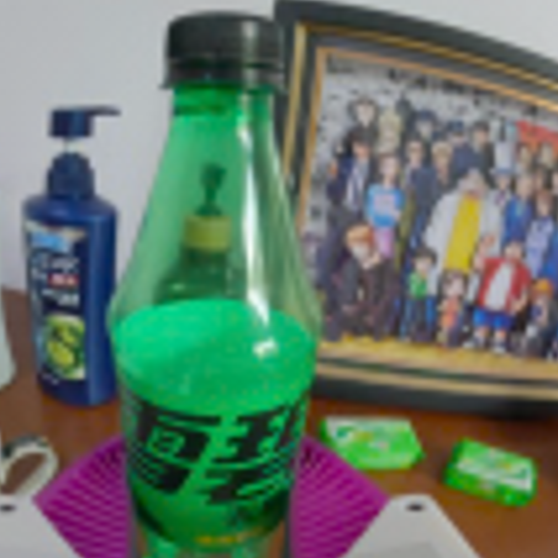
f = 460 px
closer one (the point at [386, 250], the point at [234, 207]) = point at [234, 207]
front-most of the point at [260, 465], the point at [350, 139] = point at [260, 465]
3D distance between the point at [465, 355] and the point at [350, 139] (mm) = 232
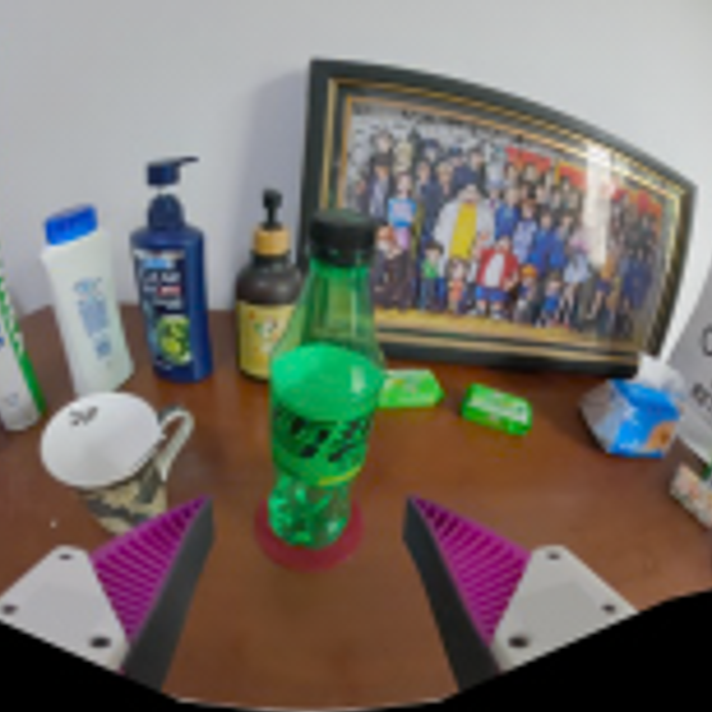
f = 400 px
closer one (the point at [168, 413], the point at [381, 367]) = point at [381, 367]
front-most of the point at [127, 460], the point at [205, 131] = point at [127, 460]
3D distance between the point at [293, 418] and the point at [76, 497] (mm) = 249
